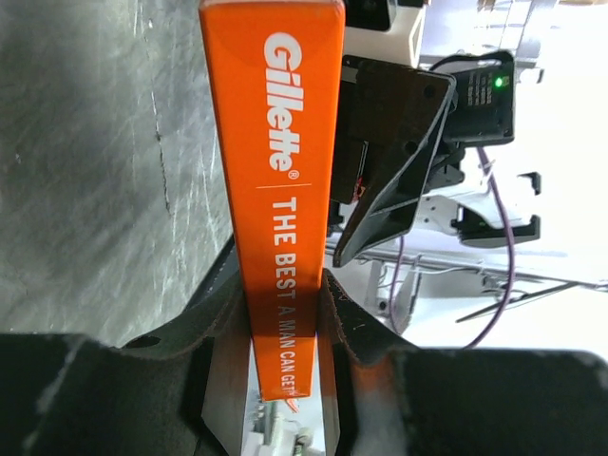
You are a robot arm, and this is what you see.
Of the pair the point at x=123, y=403 and the point at x=26, y=23, the one farther out is the point at x=26, y=23.
The camera sees the point at x=565, y=311 at a depth of 105.4 centimetres.
The z-distance from the camera to the point at x=435, y=326 is 118.7 centimetres.
Depth comparison of the point at x=352, y=178 and the point at x=275, y=147: the farther is the point at x=352, y=178.
